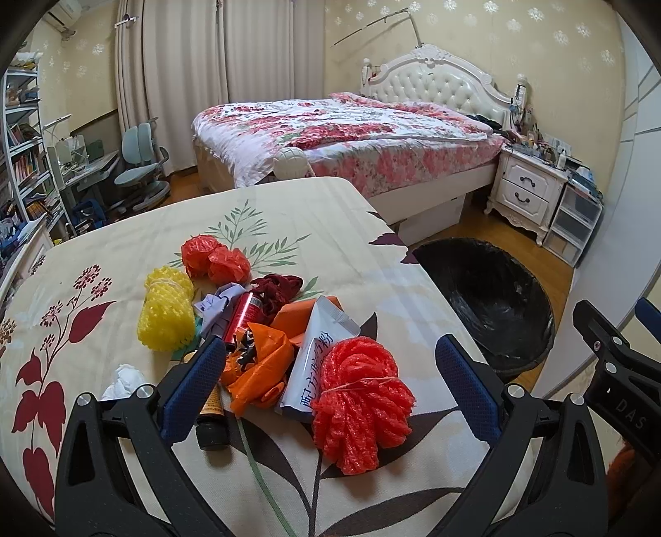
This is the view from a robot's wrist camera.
The range from the camera to the red can at [244, 312] is 18.5 cm.
As for the point at [462, 316] and the cream tablecloth at [289, 231], the farther away is the point at [462, 316].
The estimated depth of the white sachet at [316, 349] from the camera is 15.5 cm.
Going straight from the dark tube at [211, 417] to the white sachet at [316, 349] covers 8.3 cm.
